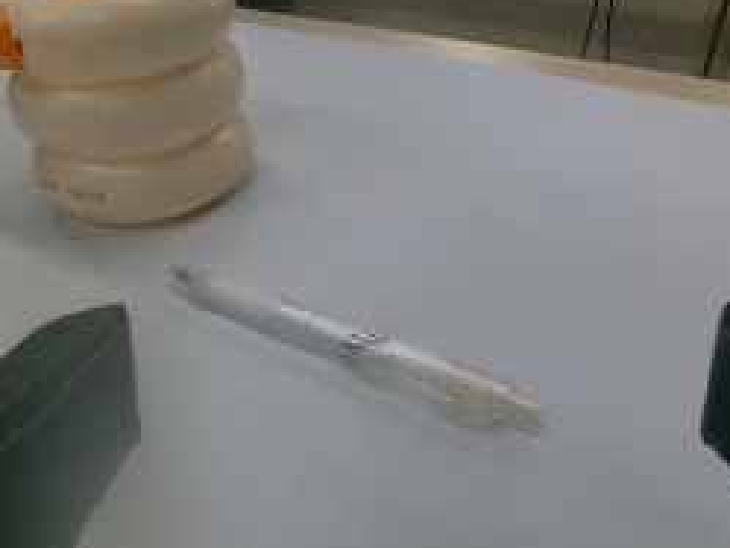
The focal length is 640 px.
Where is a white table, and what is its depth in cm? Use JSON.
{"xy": [622, 215], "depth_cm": 27.4}
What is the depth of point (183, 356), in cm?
21.7
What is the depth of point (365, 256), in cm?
25.9
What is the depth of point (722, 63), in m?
1.330
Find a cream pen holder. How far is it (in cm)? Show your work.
Location: (127, 86)
Edge pixels: (10, 101), (243, 73)
Size in the image = √((243 - 10)² + (101 - 73)²) = 235 px
Real size ≈ 9.4 cm
Distance from the camera = focal length × real size / size in the image = 640 × 9.4 / 235 = 25.6 cm
